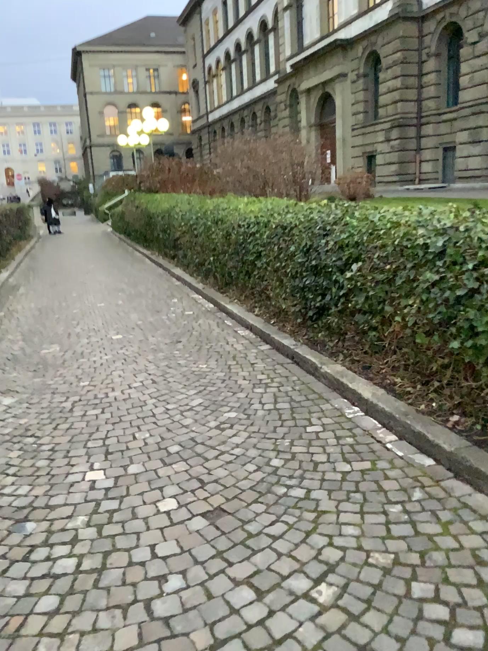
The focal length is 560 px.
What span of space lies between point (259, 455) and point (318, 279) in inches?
86.9

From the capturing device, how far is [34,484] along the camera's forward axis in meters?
2.93

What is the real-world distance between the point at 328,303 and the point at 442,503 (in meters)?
2.46

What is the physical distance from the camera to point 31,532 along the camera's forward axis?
8.19ft

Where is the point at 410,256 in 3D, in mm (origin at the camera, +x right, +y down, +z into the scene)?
(1092, -453, 3664)

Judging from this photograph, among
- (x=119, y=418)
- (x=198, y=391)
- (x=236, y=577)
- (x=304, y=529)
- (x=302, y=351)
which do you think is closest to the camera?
(x=236, y=577)

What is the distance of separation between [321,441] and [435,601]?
1.32 meters

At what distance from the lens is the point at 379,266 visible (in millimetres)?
4030

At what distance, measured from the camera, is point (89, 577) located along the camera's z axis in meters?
2.17

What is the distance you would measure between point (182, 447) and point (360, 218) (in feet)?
8.12

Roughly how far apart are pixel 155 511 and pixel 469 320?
197 cm

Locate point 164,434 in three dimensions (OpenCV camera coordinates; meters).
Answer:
(-0.49, 0.66, 3.42)

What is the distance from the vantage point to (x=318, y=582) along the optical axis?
2036 mm

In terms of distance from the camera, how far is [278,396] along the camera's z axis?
3.92 metres

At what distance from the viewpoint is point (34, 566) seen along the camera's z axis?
2263mm

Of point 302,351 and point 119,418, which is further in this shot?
point 302,351

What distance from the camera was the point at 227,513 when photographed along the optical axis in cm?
253

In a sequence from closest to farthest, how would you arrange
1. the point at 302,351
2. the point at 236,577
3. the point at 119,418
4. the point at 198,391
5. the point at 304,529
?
the point at 236,577
the point at 304,529
the point at 119,418
the point at 198,391
the point at 302,351

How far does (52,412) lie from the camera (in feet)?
12.8

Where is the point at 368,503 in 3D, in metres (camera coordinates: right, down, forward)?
(0.56, 0.80, 2.53)

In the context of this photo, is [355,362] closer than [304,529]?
No

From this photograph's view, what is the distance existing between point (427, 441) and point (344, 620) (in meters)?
1.39
